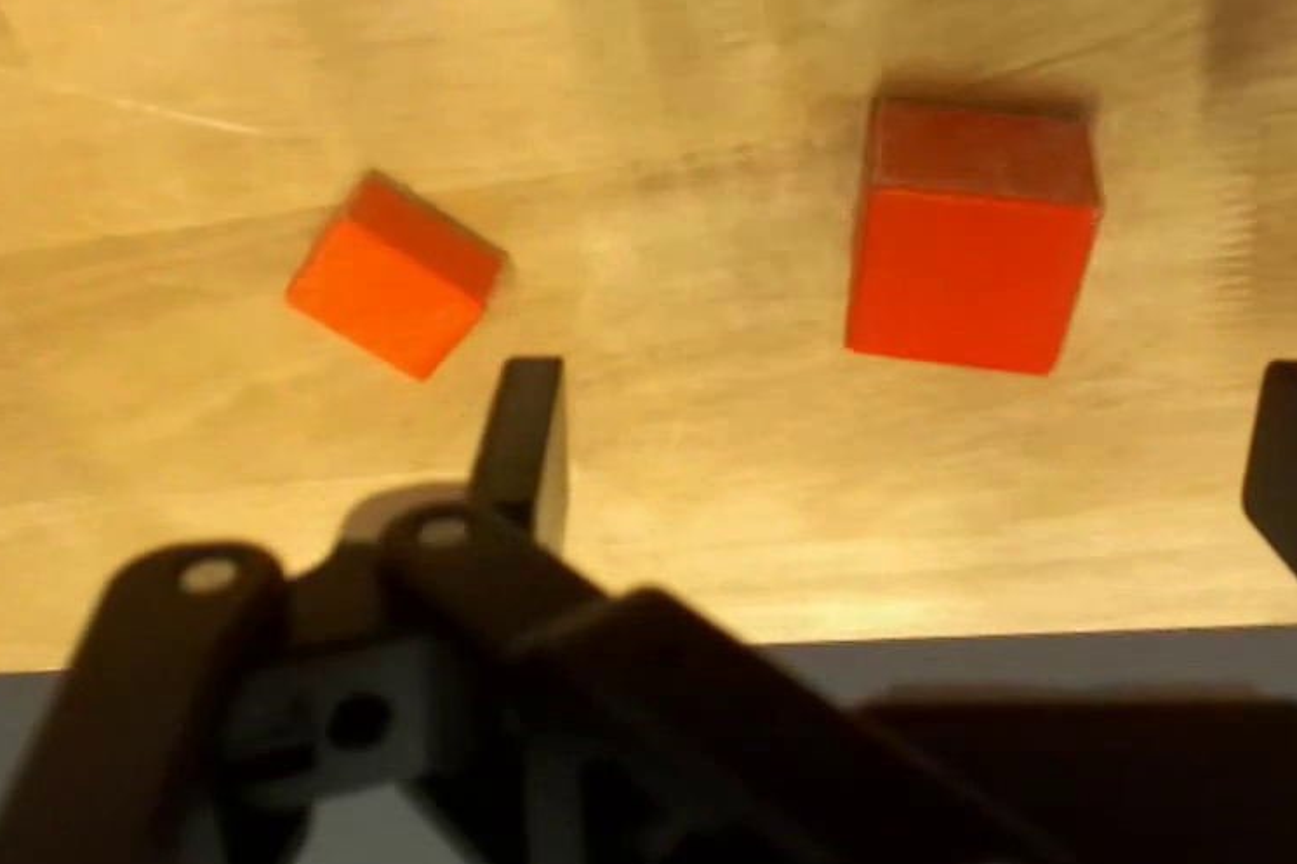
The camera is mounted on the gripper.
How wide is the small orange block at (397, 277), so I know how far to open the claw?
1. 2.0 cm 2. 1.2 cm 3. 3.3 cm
3
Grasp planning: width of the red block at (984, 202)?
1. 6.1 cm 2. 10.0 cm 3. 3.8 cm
3
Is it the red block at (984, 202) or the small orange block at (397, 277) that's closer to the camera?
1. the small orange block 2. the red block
2
